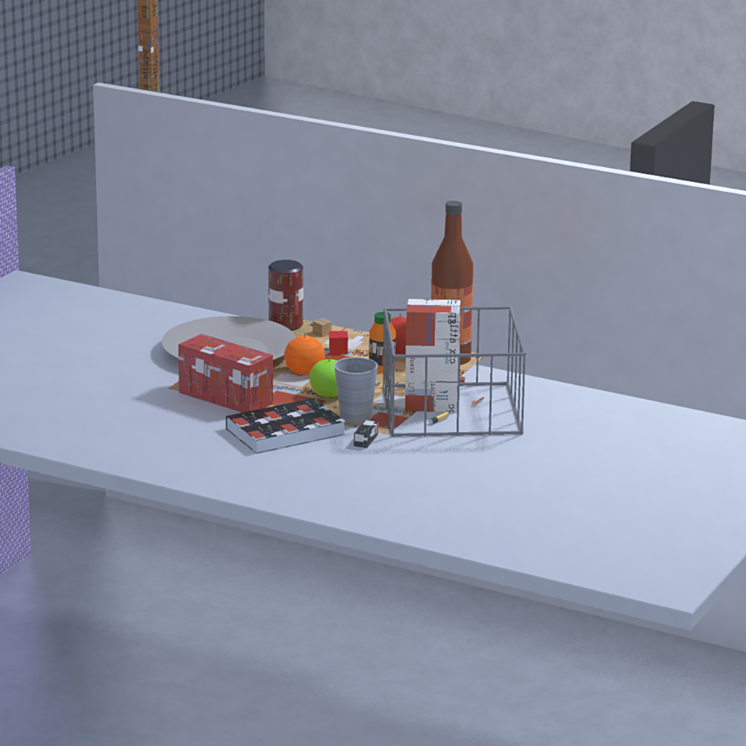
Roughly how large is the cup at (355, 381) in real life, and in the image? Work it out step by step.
Physical size ≈ 11.9 cm
Edge pixels: (355, 357), (355, 424)
Apparent size = 424 - 357 = 67 px
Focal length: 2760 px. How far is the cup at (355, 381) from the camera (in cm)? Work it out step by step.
Distance = focal length · physical size / apparent size = 2760 · 11.9 / 67 = 490.2 cm
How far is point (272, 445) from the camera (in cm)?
469.0
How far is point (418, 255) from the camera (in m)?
5.423
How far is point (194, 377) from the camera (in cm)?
488.3
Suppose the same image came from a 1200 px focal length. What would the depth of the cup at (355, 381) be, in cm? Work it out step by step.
Distance = focal length · physical size / apparent size = 1200 · 11.9 / 67 = 213.1 cm
